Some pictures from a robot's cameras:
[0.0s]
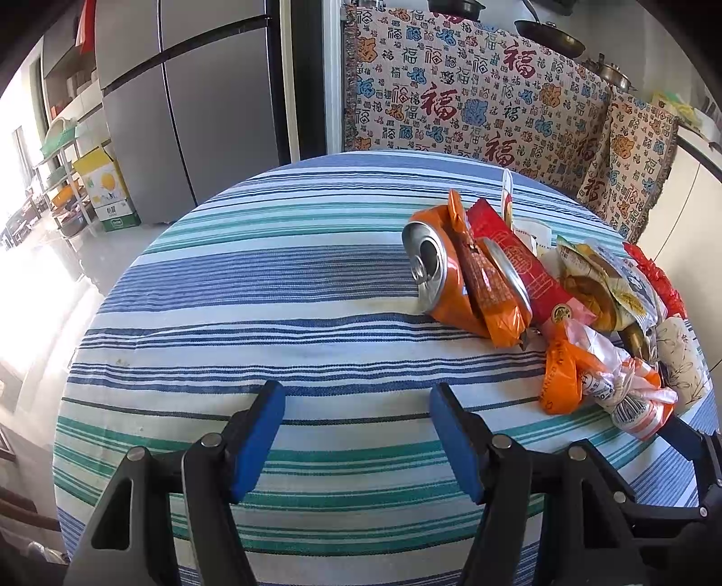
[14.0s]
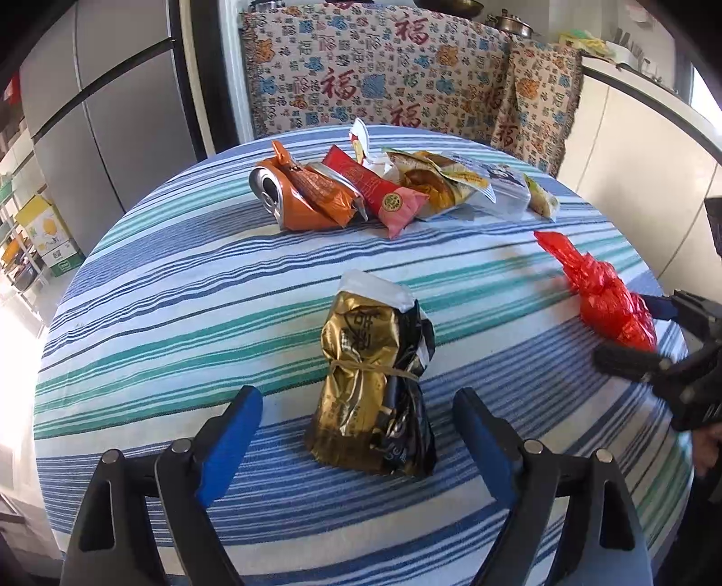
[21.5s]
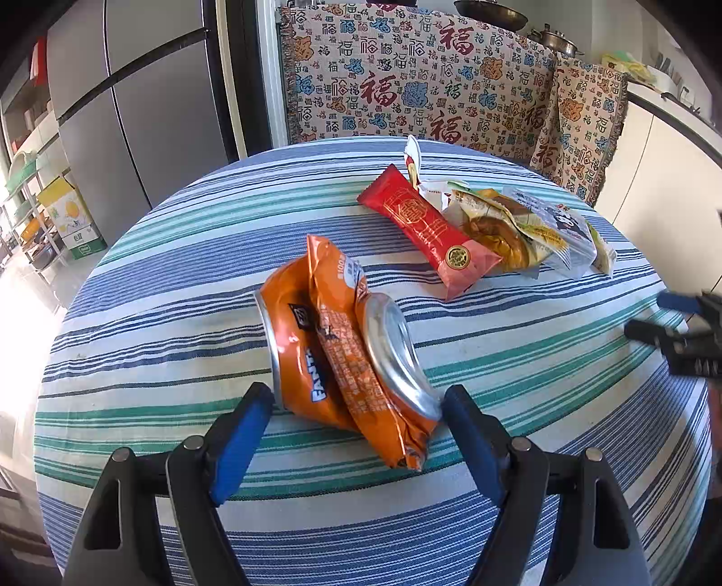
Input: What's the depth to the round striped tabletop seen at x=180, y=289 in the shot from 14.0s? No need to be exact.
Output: 6 inches.
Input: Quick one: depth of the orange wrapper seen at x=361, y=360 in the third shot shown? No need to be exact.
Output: 4 inches.
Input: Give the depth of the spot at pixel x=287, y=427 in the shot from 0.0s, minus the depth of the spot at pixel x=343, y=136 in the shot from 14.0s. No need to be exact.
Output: -9 inches.
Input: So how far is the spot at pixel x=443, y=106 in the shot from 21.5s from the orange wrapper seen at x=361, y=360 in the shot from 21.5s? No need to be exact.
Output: 38 inches.
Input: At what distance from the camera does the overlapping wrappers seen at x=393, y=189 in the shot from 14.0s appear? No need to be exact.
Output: 7 inches.
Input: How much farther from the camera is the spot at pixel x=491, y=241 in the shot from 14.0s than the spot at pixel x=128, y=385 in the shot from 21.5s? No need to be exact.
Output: 3 inches.
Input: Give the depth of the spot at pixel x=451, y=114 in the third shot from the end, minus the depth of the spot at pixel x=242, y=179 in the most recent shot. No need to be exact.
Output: 17 inches.
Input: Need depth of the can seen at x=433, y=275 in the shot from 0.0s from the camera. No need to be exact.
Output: 5 inches.
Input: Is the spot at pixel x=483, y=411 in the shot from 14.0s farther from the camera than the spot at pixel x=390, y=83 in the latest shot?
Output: Nope.
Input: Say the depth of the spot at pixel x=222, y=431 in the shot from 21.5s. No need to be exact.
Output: 3 inches.
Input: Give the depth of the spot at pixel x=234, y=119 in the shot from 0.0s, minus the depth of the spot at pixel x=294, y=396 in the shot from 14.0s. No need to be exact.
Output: 22 inches.
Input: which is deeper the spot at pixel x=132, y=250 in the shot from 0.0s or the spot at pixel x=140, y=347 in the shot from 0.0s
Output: The spot at pixel x=132, y=250 in the shot from 0.0s.
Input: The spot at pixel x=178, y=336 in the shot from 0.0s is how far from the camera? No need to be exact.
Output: 5 inches.
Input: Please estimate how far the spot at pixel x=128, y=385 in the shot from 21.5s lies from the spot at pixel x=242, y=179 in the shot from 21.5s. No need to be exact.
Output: 9 inches.
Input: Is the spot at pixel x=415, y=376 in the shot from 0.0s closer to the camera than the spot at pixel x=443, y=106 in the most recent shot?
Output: Yep.
